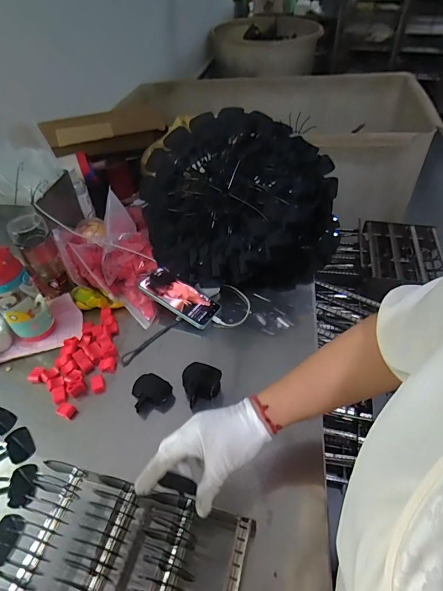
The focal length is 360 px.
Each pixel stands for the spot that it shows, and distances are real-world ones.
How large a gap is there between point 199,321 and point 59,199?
1.469 feet

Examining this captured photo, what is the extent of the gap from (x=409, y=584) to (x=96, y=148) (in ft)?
3.460

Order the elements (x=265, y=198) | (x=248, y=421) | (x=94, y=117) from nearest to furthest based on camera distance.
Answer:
(x=248, y=421)
(x=265, y=198)
(x=94, y=117)

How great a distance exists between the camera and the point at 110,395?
0.628m

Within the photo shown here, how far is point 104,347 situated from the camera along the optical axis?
26.44 inches

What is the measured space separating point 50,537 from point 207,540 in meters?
0.218

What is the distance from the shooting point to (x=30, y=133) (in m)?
0.761

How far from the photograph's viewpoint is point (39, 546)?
0.499 m

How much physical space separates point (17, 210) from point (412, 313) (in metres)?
0.710

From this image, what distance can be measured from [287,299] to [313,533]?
43.7 cm

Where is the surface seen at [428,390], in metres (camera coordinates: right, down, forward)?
(0.148, 0.068, 0.260)

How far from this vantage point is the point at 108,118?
96.5 centimetres

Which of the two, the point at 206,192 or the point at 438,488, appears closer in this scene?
the point at 438,488

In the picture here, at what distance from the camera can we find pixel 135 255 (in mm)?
784

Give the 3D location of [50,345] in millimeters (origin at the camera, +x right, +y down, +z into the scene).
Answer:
(-330, 97, 702)

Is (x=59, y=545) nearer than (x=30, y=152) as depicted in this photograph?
Yes

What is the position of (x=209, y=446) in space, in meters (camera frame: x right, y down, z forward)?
(-0.013, 0.171, 0.412)

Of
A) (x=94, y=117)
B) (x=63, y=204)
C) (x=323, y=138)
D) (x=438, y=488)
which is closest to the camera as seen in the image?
(x=438, y=488)

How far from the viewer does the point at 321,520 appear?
61.6cm

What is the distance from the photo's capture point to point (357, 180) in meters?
1.453

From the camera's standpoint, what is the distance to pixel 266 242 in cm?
76.2

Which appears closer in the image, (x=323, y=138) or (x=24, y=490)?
(x=24, y=490)

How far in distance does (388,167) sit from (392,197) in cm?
24.2
